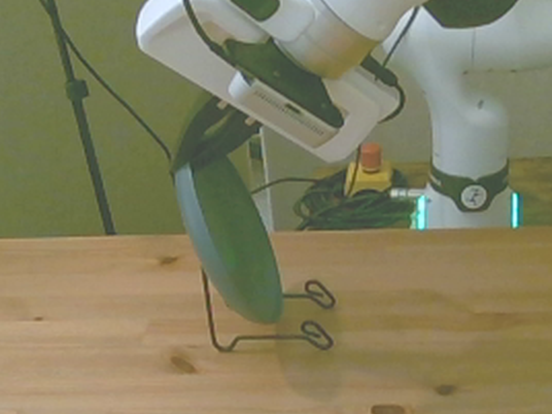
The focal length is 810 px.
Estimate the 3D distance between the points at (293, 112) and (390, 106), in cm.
8.1
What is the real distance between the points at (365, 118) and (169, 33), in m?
0.166
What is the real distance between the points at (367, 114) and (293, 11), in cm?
12.2
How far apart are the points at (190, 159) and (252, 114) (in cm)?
7.2
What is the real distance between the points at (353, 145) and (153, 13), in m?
0.190
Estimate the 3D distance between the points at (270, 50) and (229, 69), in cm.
3.5
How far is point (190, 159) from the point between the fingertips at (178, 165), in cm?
2.4
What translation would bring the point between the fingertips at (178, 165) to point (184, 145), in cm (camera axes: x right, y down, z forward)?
1.1, -1.3, -3.0
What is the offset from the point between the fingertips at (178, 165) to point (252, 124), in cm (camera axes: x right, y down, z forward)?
7.0, -2.7, -4.4
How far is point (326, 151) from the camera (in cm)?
67.7
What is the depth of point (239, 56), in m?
0.598
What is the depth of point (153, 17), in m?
0.566
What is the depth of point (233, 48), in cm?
59.3
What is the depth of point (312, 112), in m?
0.643
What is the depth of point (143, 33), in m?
0.577
